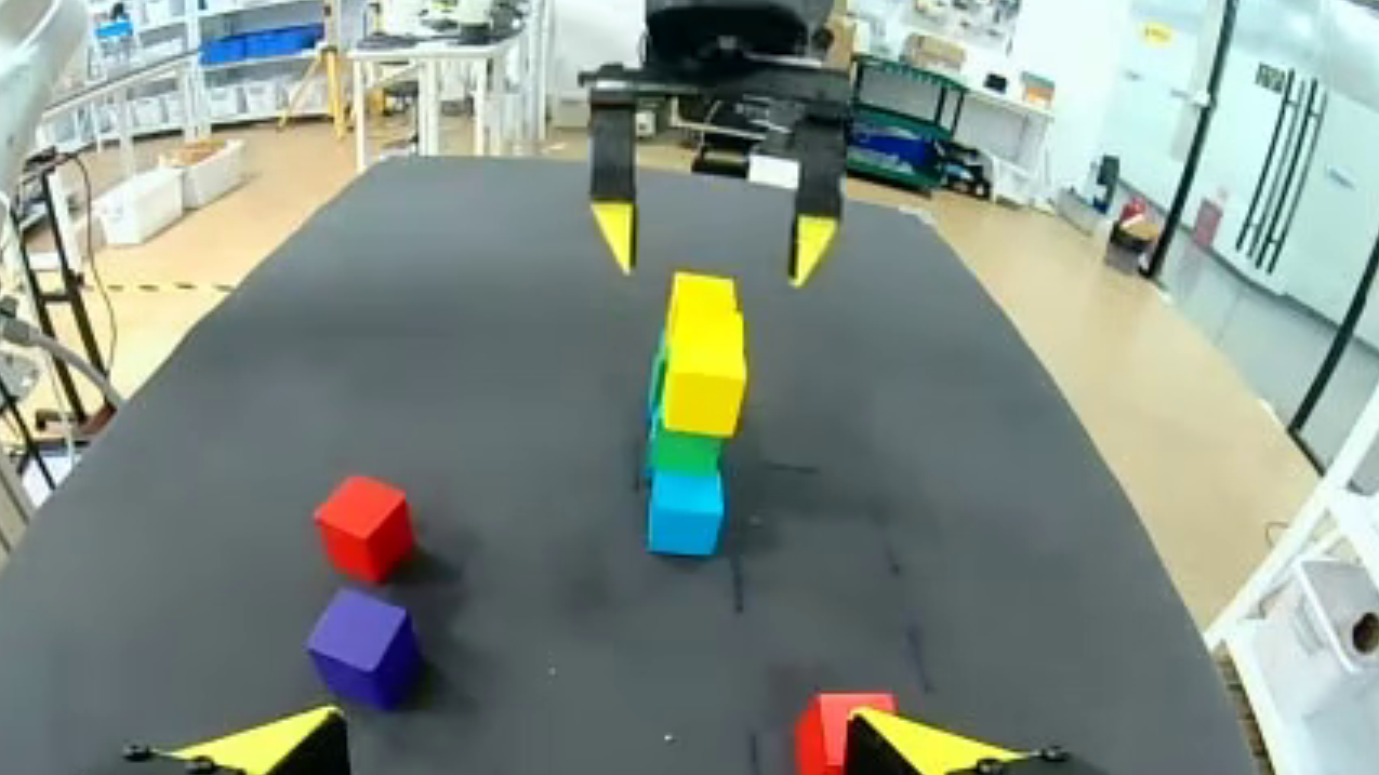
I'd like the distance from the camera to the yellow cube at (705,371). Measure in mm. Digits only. 272
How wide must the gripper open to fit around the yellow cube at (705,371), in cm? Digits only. 3.3
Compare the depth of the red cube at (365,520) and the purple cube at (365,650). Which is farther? red cube
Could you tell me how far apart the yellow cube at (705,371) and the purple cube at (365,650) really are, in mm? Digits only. 169
